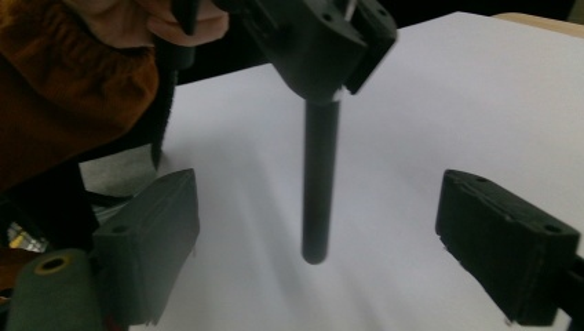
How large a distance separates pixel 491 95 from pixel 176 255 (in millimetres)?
327

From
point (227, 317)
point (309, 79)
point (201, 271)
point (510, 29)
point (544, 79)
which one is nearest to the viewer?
point (309, 79)

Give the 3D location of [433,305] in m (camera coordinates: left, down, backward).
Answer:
(-0.075, 0.074, -0.157)

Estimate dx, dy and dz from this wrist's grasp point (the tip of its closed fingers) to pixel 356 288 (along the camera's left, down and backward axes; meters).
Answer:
(-0.028, 0.065, -0.060)

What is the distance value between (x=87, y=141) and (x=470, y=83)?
373 millimetres

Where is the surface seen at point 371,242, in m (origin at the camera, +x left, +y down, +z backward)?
(-0.052, 0.050, -0.194)

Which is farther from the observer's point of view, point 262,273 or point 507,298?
point 262,273

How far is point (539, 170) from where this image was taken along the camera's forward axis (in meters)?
0.211

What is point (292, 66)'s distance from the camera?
84 millimetres

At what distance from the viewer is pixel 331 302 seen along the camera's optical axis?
16.8 centimetres

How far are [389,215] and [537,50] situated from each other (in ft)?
1.007

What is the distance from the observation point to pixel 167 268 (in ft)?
0.243

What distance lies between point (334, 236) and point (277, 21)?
15.3 cm

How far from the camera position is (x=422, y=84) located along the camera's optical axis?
0.338 m

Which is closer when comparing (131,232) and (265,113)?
(131,232)

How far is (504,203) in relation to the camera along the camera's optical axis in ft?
0.238

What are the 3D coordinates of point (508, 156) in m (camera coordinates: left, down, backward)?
(-0.166, -0.006, -0.227)

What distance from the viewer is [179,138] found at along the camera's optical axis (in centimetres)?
34.7

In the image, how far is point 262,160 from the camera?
0.937 feet

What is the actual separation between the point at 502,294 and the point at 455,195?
2.7cm

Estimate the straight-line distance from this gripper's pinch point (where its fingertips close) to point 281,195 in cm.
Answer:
13.4

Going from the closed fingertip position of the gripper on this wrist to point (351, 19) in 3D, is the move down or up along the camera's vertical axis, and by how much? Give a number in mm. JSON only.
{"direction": "up", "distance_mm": 50}

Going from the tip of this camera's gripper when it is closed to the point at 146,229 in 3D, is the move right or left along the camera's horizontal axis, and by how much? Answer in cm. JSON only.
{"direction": "left", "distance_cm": 4.0}

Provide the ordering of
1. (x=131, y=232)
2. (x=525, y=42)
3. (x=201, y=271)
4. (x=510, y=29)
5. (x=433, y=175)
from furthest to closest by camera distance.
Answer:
(x=510, y=29), (x=525, y=42), (x=433, y=175), (x=201, y=271), (x=131, y=232)

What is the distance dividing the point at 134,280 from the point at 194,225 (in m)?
0.031

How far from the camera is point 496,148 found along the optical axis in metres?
0.236

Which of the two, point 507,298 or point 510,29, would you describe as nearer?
point 507,298
